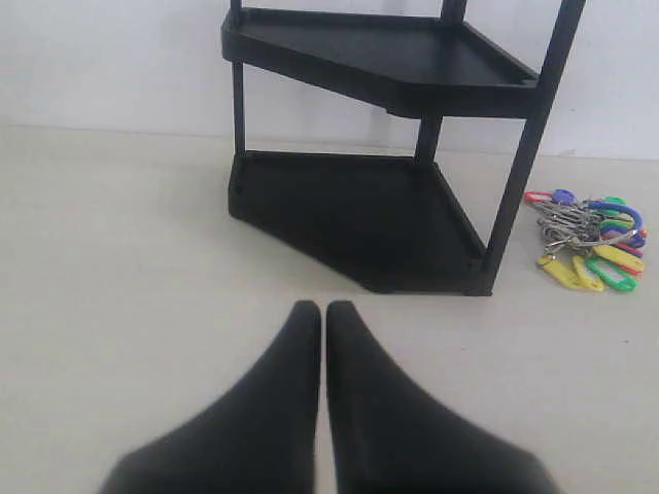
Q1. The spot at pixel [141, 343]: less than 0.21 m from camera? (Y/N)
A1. N

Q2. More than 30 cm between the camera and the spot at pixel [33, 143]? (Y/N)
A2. Y

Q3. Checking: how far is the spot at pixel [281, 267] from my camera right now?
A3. 45.4 cm

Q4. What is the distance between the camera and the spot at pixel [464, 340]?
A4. 39.1 cm

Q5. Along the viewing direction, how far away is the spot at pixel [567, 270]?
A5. 46.8 cm

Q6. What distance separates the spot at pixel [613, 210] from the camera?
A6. 52.4 cm

